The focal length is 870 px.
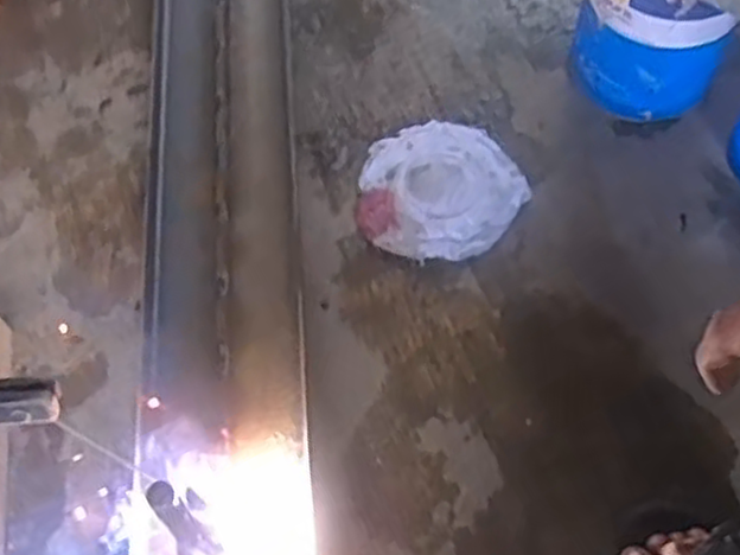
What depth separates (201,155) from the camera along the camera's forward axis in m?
0.931

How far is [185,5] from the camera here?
1.021 meters

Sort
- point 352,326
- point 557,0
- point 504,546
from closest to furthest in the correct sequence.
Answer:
point 504,546
point 352,326
point 557,0

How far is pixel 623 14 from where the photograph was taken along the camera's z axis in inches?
33.10

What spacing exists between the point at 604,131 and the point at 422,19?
264 mm

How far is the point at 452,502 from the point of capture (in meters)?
0.774

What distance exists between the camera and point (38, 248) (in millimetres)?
918

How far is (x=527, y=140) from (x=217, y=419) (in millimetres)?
455

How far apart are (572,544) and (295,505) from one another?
248 mm

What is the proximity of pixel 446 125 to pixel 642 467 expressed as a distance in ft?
1.348

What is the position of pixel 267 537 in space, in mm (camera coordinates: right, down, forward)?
(-85, 218, 722)

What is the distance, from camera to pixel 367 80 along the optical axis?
101.5 cm

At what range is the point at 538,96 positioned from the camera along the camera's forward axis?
980mm

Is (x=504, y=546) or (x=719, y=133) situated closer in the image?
(x=504, y=546)

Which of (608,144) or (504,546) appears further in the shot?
(608,144)

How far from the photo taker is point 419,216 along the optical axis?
893mm

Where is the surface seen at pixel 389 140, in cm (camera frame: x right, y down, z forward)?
(2.2, -14.7, 93.4)

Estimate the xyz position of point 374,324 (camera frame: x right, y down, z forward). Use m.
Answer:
(0.005, 0.048, 0.874)

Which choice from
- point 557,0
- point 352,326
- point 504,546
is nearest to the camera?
point 504,546

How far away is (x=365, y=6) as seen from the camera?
106.7cm

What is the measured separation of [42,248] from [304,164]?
28.9cm

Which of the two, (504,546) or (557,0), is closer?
(504,546)

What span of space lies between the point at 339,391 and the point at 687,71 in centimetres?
47.8
